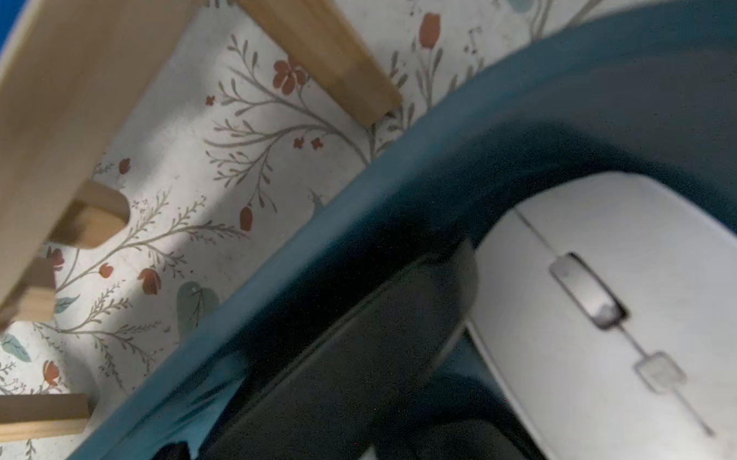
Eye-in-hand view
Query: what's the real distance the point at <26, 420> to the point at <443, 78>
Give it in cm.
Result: 19.0
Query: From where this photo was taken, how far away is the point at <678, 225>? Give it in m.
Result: 0.089
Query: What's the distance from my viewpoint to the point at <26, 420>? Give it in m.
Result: 0.119
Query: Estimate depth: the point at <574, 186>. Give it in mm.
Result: 97
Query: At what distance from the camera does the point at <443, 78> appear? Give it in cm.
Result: 12.2
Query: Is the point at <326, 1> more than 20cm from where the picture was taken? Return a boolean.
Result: false
